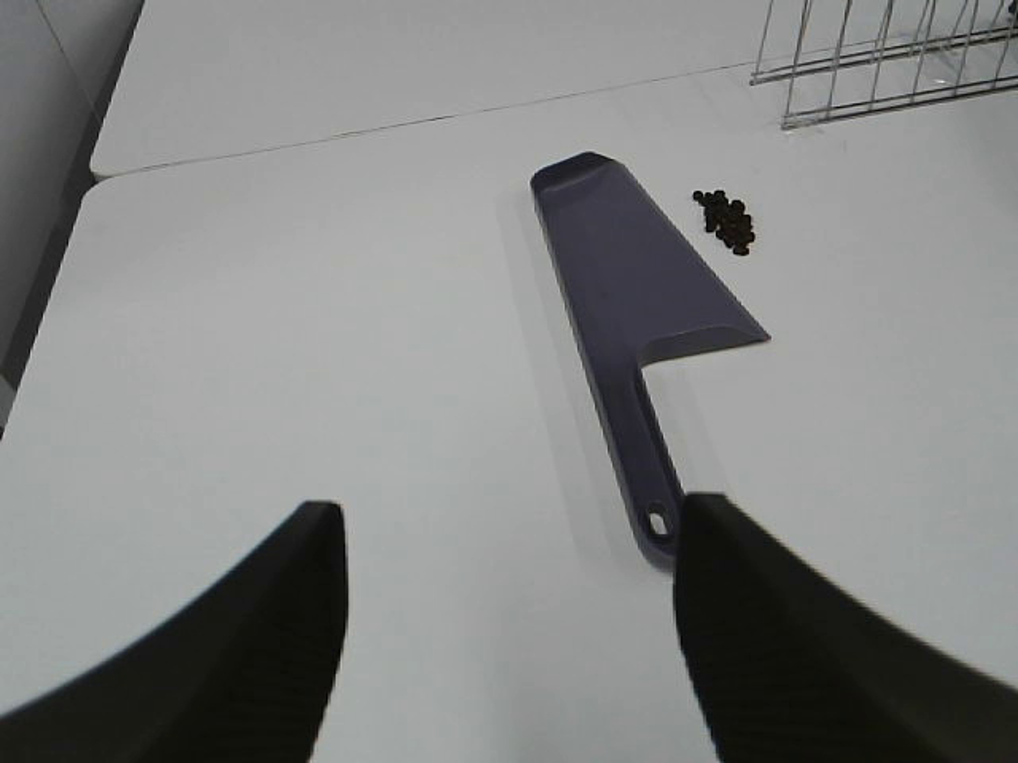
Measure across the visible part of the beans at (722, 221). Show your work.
Physical size ≈ 3.2 cm
Opposite edges: (704, 229), (746, 213)
Size in pixels = √((746 − 704)² + (229 − 213)²) = 45 px
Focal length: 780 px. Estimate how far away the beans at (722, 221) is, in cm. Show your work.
Depth = focal length × physical size / size in pixels = 780 × 3.2 / 45 = 55.5 cm
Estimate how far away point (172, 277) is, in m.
0.571
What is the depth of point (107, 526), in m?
0.436
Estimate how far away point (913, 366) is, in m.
0.461
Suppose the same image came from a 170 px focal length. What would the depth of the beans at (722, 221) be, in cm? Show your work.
Depth = focal length × physical size / size in pixels = 170 × 3.2 / 45 = 12.1 cm
